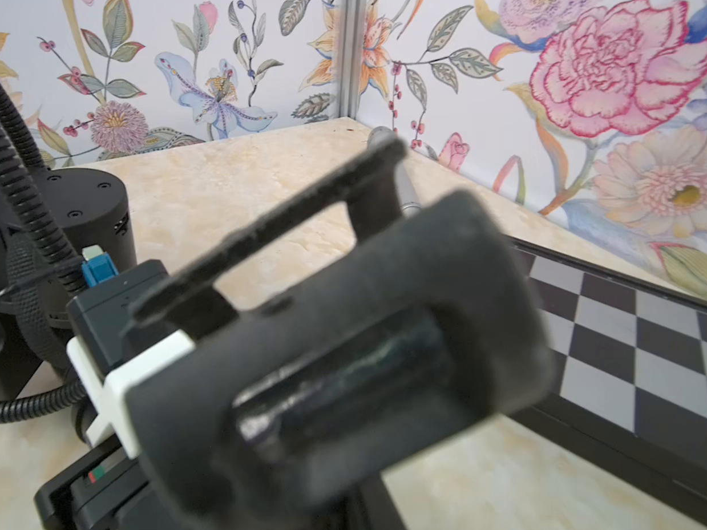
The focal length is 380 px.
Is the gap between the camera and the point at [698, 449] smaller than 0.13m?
No.
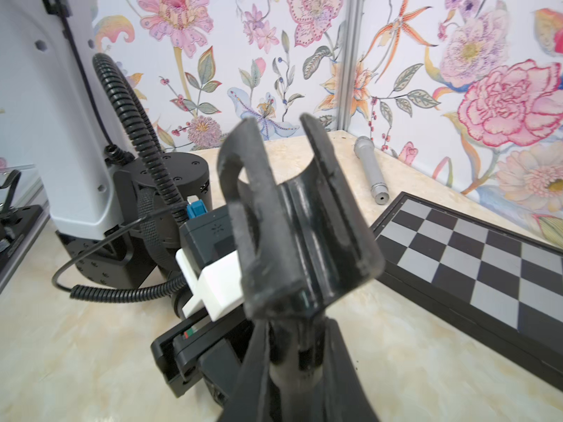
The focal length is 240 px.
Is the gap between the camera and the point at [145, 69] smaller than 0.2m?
No.
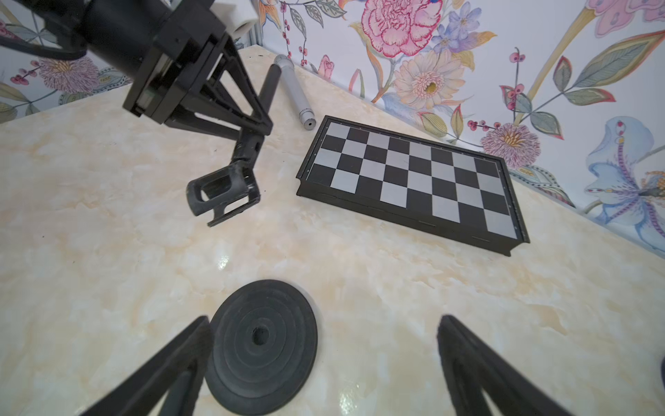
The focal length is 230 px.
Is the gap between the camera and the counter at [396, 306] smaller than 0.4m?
Yes.
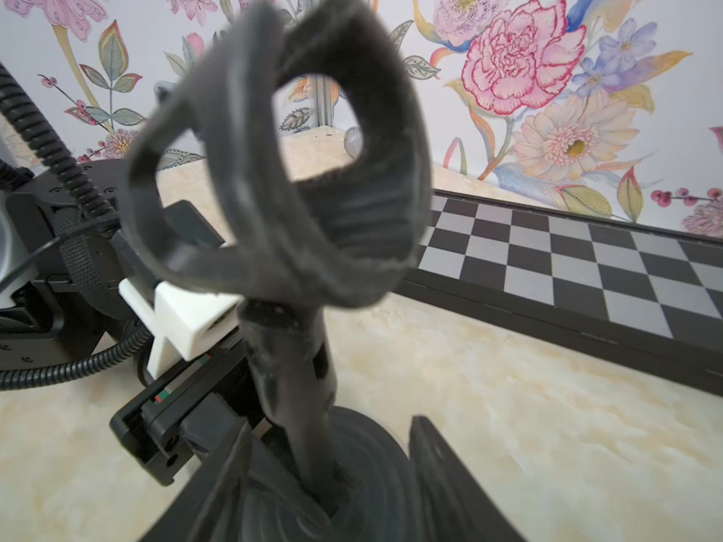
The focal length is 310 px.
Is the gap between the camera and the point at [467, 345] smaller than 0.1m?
No.
